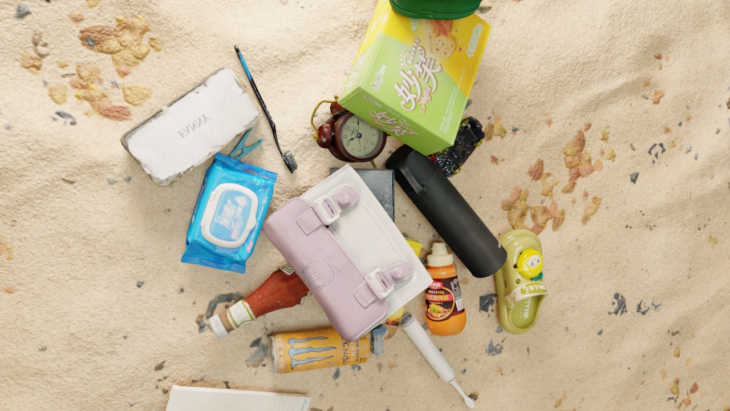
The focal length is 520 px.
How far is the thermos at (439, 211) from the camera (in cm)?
80.7
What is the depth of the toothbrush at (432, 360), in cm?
88.1
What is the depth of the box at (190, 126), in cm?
68.1
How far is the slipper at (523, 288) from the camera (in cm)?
88.4
